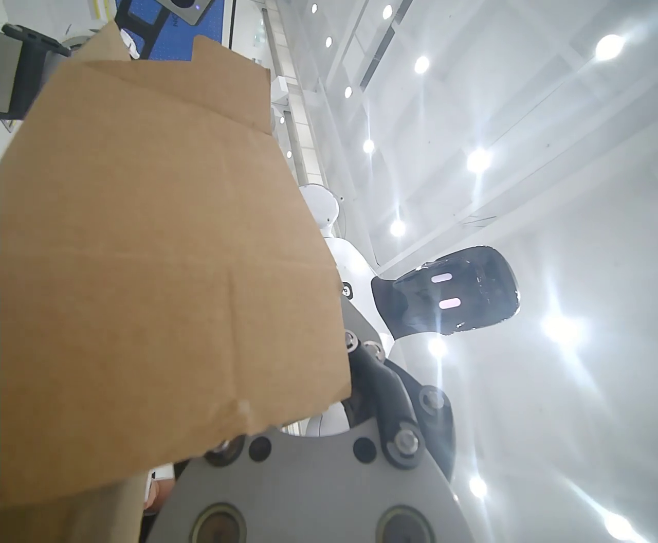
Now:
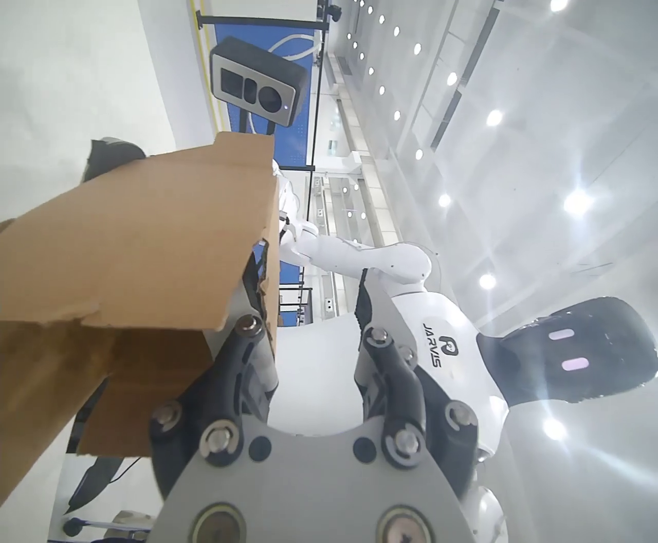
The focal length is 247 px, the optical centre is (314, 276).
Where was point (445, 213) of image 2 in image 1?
[368, 160]
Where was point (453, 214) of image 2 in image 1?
[375, 161]
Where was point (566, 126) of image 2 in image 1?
[482, 85]
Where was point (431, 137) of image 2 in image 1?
[361, 74]
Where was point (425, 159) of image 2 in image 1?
[354, 98]
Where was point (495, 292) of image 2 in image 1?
[404, 238]
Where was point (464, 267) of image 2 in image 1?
[380, 215]
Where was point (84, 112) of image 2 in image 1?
out of view
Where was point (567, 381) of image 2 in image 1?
[442, 318]
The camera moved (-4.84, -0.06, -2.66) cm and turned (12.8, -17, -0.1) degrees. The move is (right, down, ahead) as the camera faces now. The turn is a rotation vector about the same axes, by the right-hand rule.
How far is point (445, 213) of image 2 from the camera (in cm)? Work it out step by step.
Same point in image 1: (368, 160)
Lens distortion: small
Without the rotation = (368, 160) rotated by (-12.8, 17, 0.1) degrees = (445, 213)
Shift in x = 445 - 445 = 0 px, too small to triangulate
Estimated depth ≈ 511.5 cm
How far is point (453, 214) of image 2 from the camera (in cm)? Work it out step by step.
Same point in image 1: (375, 161)
Lens distortion: small
Without the rotation = (375, 161) rotated by (-12.8, 17, 0.1) degrees = (453, 214)
Shift in x = 453 - 453 = 0 px, too small to triangulate
Estimated depth ≈ 492.7 cm
